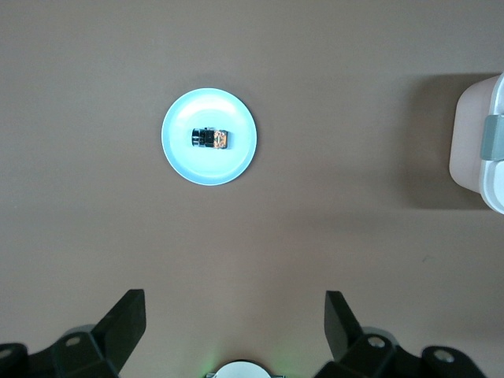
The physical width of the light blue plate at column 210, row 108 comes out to 7.2 inches.
